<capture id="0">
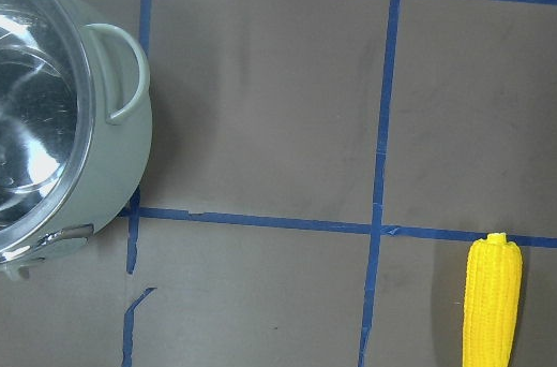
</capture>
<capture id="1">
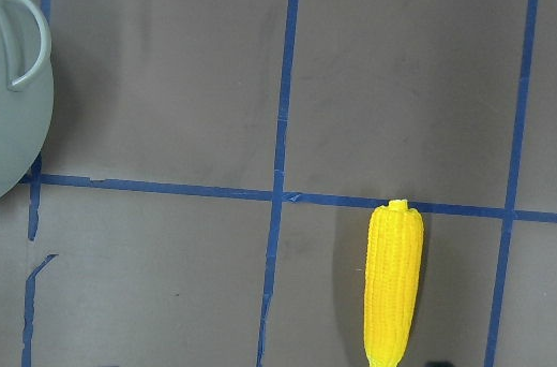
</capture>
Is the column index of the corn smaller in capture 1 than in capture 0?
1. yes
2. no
1
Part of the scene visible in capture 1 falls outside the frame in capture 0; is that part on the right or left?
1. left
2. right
2
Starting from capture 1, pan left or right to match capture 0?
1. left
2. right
1
